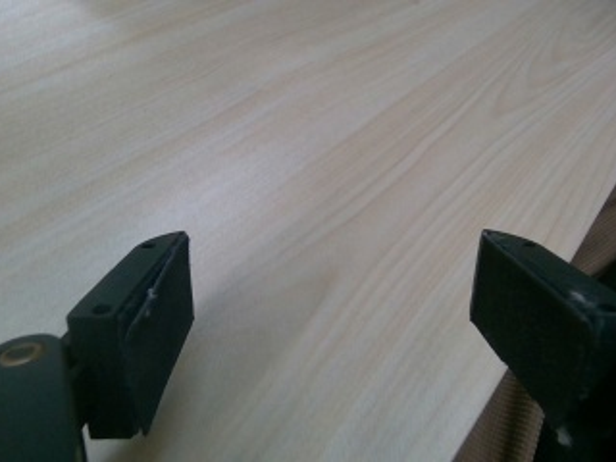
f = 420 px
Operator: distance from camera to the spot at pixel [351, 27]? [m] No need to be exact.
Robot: About 0.21 m from the camera.
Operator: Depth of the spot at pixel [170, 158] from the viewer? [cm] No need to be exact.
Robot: Roughly 15 cm.
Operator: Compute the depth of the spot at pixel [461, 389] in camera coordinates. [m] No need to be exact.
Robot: 0.15 m or so.
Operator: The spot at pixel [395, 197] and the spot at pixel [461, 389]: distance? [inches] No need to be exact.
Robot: They're about 3 in apart.
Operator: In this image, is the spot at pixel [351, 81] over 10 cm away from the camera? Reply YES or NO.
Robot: YES
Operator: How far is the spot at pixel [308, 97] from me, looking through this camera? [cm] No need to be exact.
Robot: Depth: 18 cm.
